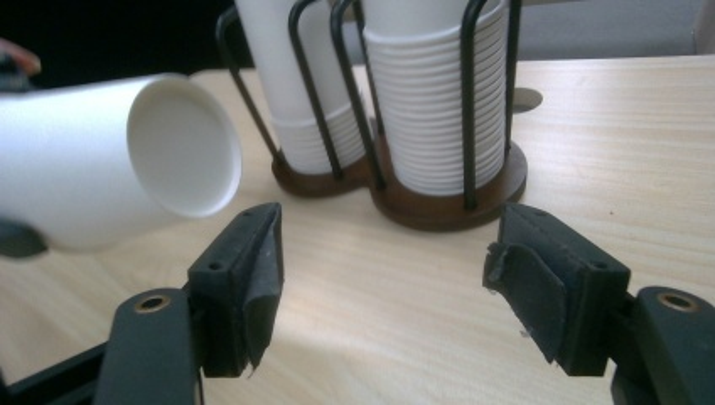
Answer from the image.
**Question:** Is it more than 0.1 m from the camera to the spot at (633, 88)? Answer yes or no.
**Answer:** Yes.

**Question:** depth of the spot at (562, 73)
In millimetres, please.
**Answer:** About 330 mm.

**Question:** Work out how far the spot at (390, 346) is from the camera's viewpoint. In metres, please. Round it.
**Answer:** About 0.18 m.

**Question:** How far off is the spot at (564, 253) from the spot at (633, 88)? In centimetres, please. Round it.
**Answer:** About 29 cm.

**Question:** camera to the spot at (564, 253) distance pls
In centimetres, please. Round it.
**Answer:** About 7 cm.

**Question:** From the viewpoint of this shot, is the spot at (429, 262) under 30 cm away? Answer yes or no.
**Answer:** Yes.

